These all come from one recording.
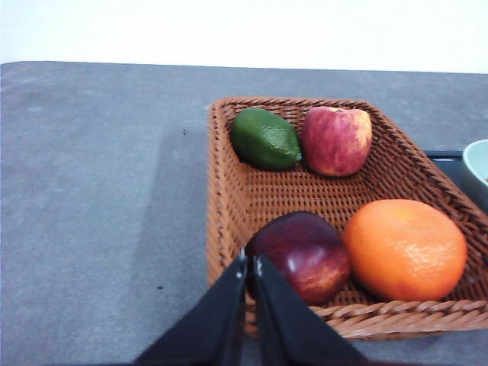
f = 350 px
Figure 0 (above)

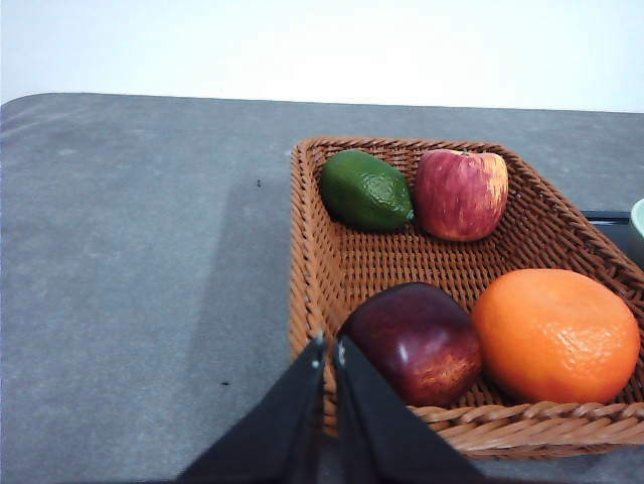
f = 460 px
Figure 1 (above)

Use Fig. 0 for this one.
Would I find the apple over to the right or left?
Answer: right
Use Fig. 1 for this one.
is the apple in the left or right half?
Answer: right
